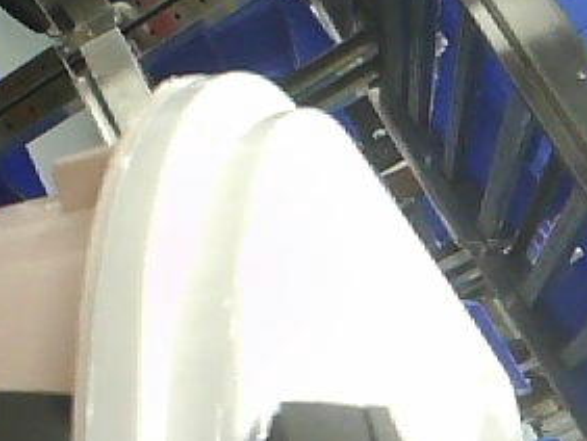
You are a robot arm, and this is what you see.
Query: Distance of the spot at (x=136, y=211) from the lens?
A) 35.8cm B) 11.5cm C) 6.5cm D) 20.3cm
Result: B
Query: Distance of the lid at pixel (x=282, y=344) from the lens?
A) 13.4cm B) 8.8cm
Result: A
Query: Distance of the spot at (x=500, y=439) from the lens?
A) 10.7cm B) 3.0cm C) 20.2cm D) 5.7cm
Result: C
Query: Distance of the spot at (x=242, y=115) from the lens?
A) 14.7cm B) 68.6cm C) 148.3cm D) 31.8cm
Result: A
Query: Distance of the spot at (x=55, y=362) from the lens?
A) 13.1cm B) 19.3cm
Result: A
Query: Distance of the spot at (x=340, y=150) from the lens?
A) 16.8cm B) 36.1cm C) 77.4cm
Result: A
